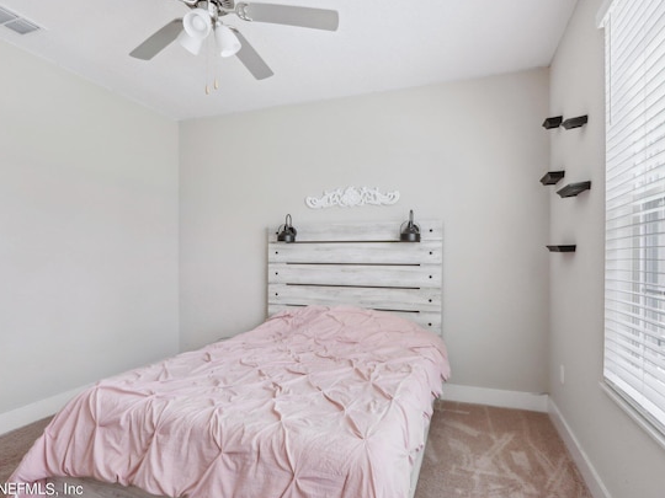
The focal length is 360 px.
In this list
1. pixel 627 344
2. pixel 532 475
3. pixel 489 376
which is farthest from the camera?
pixel 489 376

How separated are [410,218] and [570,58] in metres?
1.44

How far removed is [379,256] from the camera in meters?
3.03

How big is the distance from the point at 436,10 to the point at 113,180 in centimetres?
287

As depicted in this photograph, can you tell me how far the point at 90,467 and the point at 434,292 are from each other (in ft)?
7.73

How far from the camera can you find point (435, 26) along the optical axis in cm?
221

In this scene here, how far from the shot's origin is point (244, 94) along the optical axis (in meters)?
3.20

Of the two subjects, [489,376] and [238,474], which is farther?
[489,376]

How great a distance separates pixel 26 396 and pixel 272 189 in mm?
2432

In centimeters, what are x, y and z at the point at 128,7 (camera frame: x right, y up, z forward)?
(-117, 139, 209)

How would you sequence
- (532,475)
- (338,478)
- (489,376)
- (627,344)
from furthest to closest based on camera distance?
(489,376), (532,475), (627,344), (338,478)

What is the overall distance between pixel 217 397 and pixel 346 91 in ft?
8.63

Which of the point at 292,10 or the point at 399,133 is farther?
the point at 399,133

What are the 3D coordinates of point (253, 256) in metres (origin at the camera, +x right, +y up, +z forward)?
(-0.78, -0.07, 3.53)

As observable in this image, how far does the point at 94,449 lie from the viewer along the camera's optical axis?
1.46m

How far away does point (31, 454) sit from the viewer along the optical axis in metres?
1.54

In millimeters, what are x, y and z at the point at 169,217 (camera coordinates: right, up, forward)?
(-1690, 332, 3753)

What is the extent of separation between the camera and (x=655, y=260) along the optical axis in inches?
47.8

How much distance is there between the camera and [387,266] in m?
3.02

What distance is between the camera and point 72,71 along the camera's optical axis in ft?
9.32

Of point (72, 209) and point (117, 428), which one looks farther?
point (72, 209)

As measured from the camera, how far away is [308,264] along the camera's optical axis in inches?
129

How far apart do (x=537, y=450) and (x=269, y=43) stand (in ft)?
10.2
